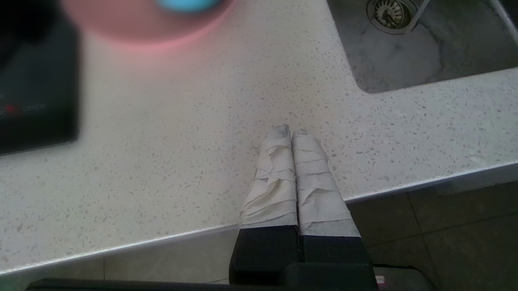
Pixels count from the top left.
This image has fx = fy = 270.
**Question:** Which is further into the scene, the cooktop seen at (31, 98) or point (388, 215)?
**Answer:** Point (388, 215) is farther.

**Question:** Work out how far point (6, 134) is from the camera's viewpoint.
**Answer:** That's 10.6 inches.

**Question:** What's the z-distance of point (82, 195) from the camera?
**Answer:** The depth is 10.1 inches.

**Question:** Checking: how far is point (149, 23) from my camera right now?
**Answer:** It's about 12.1 inches away.

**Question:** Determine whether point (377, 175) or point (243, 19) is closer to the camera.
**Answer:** Point (377, 175) is in front.

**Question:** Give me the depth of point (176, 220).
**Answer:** Approximately 9.9 inches.

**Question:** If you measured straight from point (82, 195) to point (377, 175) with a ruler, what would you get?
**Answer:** approx 11.1 inches

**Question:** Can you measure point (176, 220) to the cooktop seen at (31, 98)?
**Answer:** About 7.9 inches apart.

